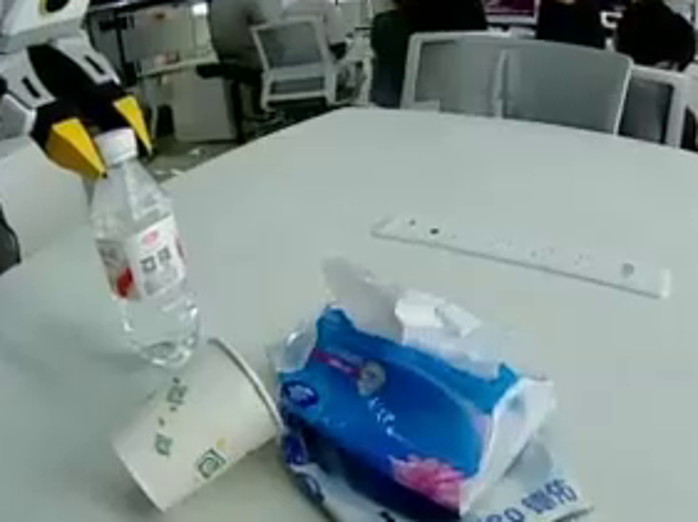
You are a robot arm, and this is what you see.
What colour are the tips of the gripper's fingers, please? The tips of the gripper's fingers are yellow.
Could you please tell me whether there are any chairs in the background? Yes, there are.
Range to the tissue pack at (418, 413)? 25.0 cm
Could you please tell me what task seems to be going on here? A robot gripper appears to be grasping or placing a plastic bottle on the table.
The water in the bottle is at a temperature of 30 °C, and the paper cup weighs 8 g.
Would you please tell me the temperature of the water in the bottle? The water in the bottle is at 30 °C.
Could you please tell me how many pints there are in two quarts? Four pints.
